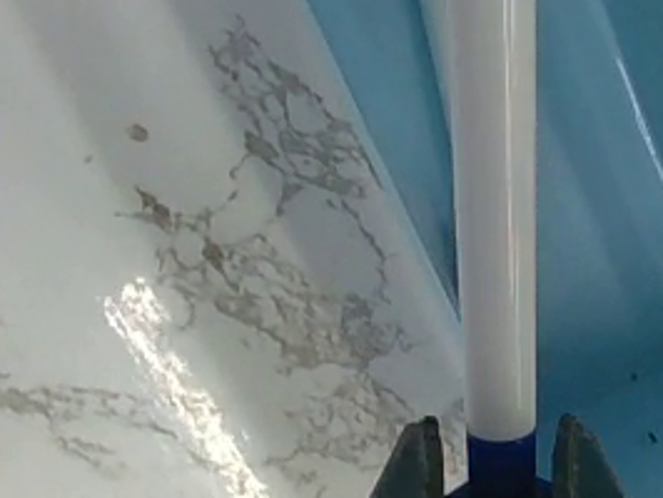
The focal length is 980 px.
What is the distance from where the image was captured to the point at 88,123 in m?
0.253

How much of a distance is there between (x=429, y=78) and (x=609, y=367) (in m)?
0.095

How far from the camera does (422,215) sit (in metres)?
0.261

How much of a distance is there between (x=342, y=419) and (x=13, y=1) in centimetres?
13.1

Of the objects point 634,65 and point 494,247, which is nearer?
point 494,247

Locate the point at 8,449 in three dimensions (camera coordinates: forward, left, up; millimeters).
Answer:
(266, 81, -52)

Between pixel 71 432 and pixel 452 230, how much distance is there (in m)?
0.112

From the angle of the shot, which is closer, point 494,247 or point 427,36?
point 494,247

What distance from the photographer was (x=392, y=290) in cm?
26.7

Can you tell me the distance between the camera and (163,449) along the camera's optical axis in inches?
10.59

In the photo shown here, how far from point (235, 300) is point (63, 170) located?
0.169ft

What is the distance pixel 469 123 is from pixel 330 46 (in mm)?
144

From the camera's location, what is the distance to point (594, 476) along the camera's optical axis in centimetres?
11.1

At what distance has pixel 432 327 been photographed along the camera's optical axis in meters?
0.269

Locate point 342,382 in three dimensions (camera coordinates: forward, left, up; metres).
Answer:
(0.270, -0.004, -0.037)

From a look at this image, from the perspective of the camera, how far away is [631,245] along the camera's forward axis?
0.871 ft

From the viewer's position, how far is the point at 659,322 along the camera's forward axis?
0.269m

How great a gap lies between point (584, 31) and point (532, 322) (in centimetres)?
16.0

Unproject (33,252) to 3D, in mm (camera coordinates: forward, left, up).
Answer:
(258, 71, -1)

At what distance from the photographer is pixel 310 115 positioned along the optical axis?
25.7 cm

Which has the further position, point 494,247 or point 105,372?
point 105,372
